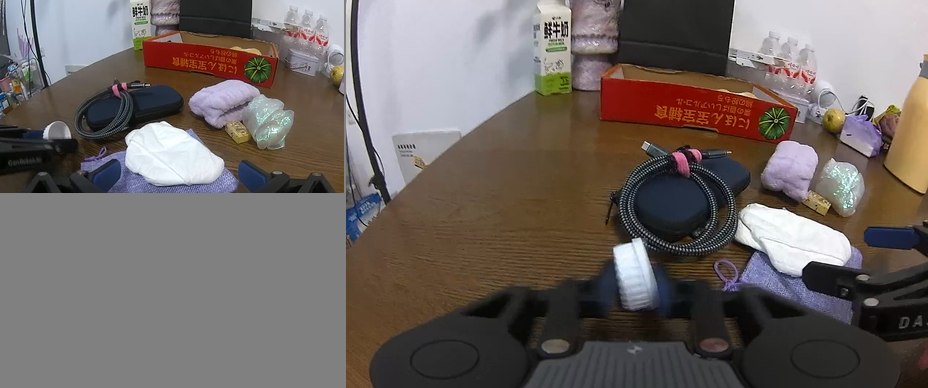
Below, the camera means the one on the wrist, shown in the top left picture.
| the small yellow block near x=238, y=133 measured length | 0.033 m |
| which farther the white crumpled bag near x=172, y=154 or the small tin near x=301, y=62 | the small tin |
